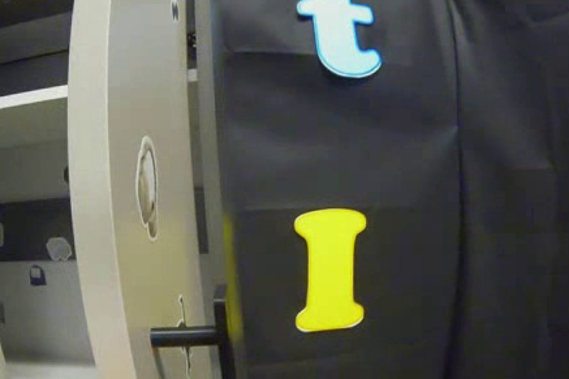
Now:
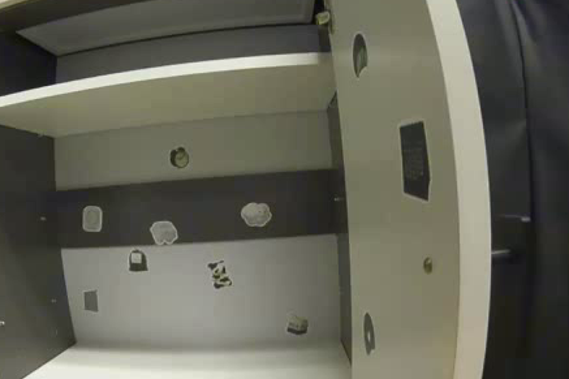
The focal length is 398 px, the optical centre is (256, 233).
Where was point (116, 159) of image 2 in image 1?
[14, 175]
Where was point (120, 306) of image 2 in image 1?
[24, 319]
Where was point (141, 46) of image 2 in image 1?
[39, 62]
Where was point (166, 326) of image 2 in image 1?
[64, 339]
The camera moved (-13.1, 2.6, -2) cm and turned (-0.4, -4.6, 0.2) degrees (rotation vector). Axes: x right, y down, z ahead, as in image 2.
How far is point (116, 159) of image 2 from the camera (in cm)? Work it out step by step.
Match in image 1: (14, 175)
Lens distortion: too large to triangulate
Depth by eye ≈ 62.3 cm
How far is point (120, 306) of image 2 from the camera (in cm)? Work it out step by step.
Match in image 1: (24, 319)
Lens distortion: too large to triangulate
Depth by eye ≈ 65.6 cm
